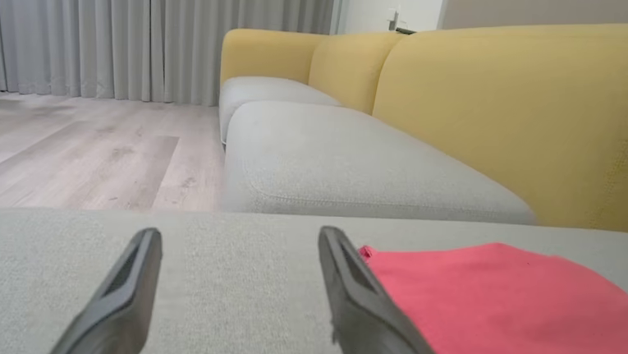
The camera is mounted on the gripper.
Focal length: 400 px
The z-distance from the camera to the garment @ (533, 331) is 0.26 m.
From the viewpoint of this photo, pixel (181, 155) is 1.97 m away.
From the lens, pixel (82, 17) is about 3.17 m away.
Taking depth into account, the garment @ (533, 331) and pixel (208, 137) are 2.34 m apart.
